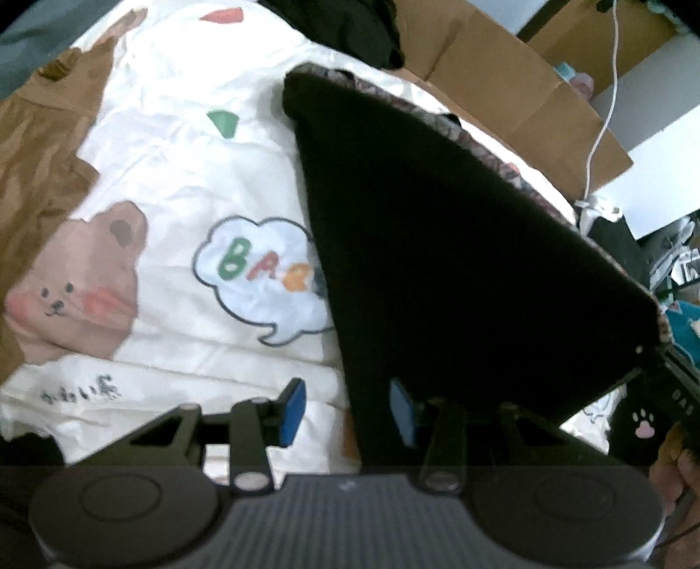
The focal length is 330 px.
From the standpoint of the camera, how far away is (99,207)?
0.265 meters

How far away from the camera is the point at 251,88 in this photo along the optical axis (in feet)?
1.246

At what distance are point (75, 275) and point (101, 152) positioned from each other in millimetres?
157

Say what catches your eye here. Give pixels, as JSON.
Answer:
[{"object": "taut black sheet", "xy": [460, 263]}]

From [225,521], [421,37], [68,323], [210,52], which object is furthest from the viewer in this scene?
[421,37]

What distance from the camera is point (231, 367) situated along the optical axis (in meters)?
0.280

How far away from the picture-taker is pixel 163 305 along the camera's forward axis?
27.8 cm

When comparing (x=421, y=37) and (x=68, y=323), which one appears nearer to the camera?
(x=68, y=323)

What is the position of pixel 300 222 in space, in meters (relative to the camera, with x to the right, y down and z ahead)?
(-0.051, -0.096, 0.353)

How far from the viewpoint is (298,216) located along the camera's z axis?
35.4 cm

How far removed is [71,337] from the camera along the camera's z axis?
232mm

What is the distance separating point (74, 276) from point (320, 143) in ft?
1.015

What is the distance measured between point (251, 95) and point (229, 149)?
0.372ft

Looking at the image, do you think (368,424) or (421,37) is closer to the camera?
(368,424)

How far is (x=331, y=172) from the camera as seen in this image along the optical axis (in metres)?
0.329

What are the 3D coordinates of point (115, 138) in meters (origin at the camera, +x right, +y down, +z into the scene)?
(-0.285, -0.209, 0.282)

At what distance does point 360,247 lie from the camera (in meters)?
0.311

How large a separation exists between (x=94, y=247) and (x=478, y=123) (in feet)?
2.341
